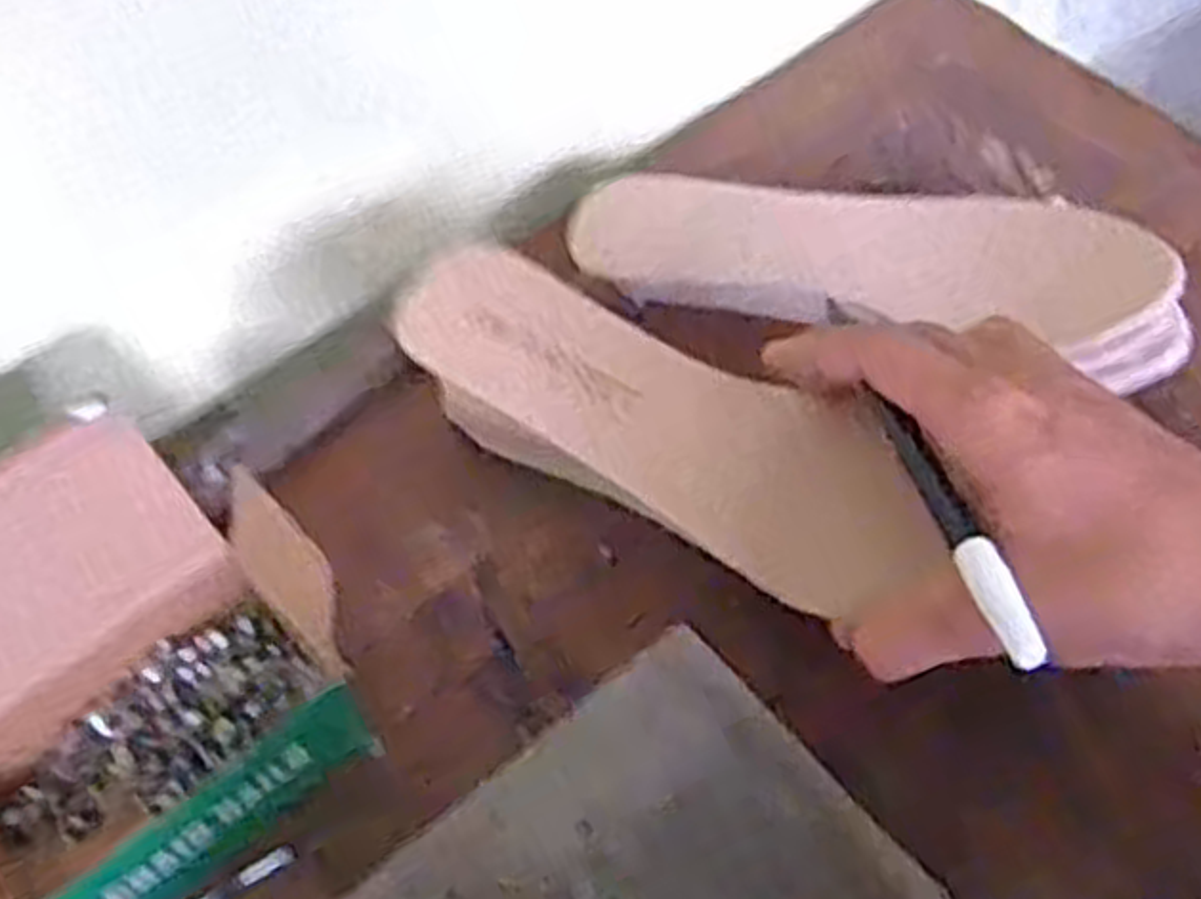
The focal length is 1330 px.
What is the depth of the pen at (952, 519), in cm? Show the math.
Opposite edges: (893, 403), (1037, 672)
Actual size parallel to the image plane ≈ 8.4 cm
Size in pixels = sqrt((1037 - 893)^2 + (672 - 403)^2) = 305 px
Depth = focal length * actual size / size in pixels = 1330 * 8.4 / 305 = 36.6 cm
